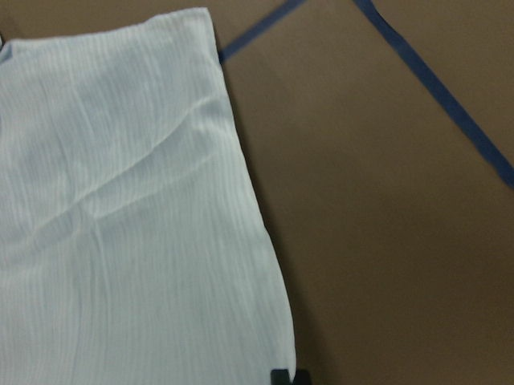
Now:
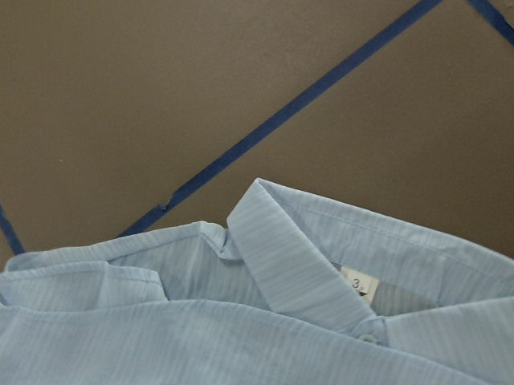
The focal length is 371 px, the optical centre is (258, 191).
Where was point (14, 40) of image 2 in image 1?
out of view
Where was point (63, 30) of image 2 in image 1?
out of view
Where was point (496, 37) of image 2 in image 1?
[373, 32]
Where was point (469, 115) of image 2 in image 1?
[341, 108]
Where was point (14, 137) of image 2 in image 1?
out of view
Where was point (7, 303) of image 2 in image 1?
out of view
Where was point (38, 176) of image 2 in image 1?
out of view
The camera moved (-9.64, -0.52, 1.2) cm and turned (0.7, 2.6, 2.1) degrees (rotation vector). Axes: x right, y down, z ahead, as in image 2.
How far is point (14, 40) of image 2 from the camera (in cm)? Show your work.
In image 1: out of view, so can't triangulate
Estimated depth ≈ 33.8 cm
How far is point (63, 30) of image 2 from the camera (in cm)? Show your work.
In image 1: out of view, so can't triangulate
Estimated depth ≈ 32.8 cm
